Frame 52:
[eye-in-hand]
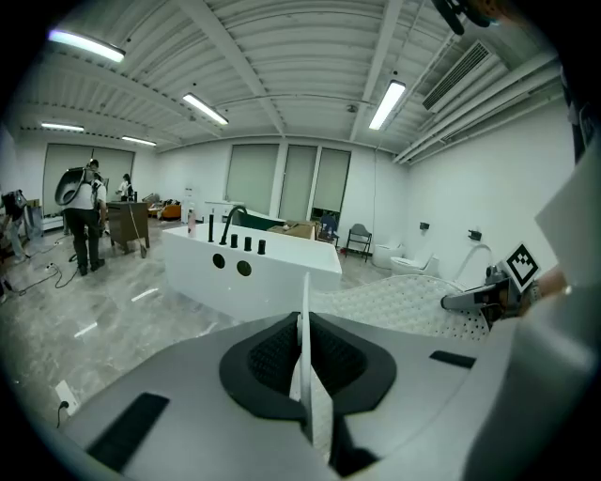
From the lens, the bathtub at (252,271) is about 0.9 meters away.
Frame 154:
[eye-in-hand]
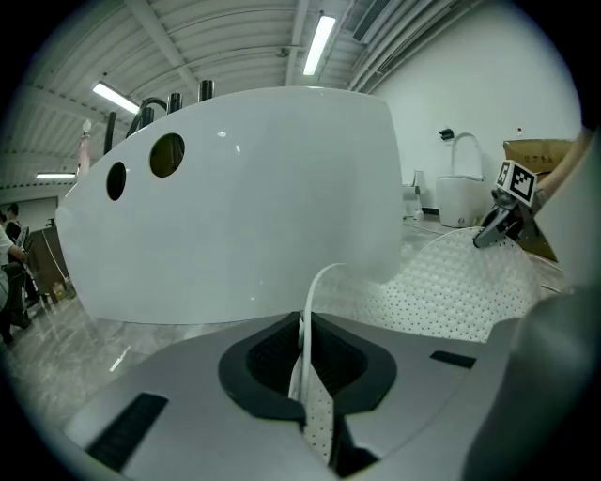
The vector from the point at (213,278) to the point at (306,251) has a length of 0.2 meters.
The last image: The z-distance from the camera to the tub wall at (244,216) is 0.3 meters.
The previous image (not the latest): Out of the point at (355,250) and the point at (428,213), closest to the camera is the point at (428,213).
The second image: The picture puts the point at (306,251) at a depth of 0.3 meters.
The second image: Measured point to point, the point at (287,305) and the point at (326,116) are 0.5 meters apart.
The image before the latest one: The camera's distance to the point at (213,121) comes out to 2.7 meters.
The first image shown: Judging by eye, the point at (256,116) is 2.6 meters from the camera.
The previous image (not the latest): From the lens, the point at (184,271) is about 1.0 meters away.
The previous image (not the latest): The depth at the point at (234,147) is 3.7 meters.
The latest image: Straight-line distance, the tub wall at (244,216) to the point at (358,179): 0.3 meters.
